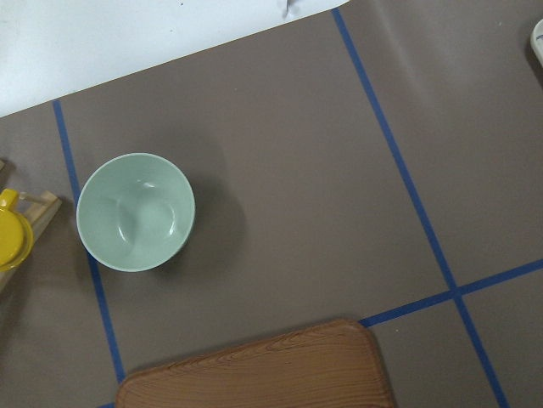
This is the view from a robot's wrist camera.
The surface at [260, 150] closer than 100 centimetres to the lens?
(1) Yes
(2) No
(1) Yes
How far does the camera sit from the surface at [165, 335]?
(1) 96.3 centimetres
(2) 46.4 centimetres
(2) 46.4 centimetres
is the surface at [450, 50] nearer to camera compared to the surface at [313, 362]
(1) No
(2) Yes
(1) No
